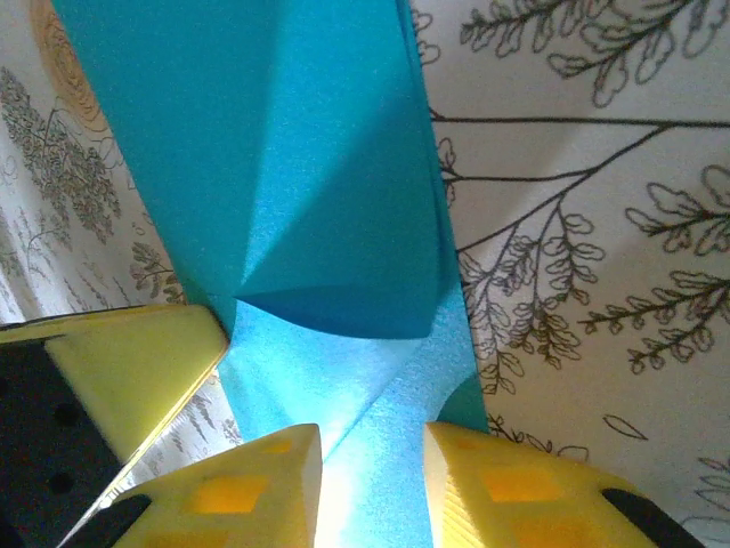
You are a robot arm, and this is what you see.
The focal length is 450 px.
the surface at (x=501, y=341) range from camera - 71 mm
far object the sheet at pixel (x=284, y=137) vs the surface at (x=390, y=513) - the surface at (x=390, y=513)
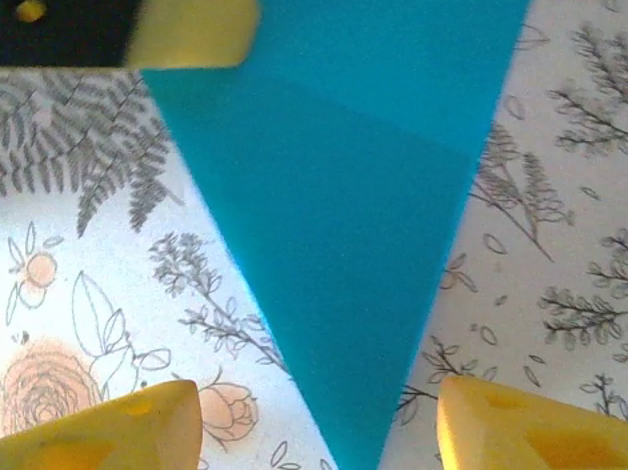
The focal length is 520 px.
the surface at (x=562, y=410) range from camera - 76 mm
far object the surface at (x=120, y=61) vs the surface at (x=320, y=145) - the surface at (x=320, y=145)
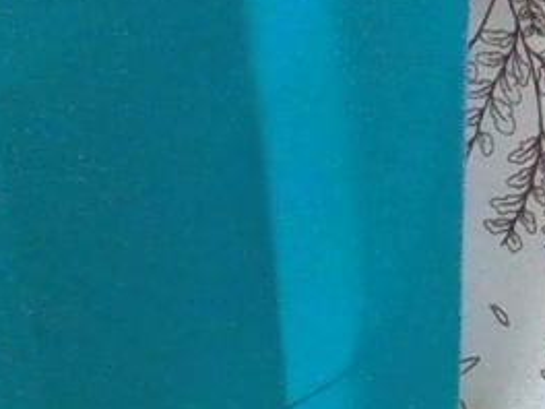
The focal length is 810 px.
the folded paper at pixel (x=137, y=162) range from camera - 114 mm
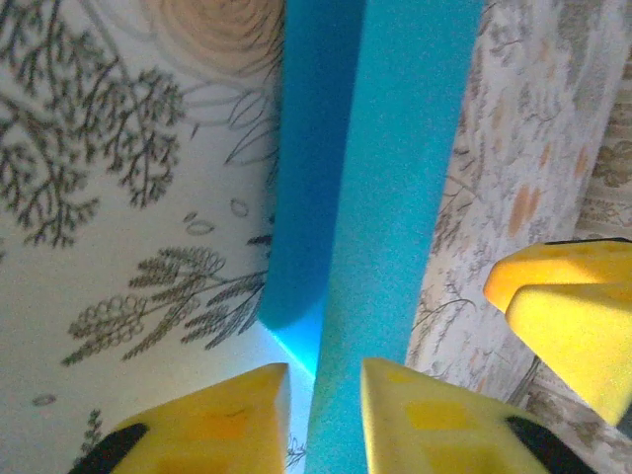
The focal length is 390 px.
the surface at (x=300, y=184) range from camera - 90 mm
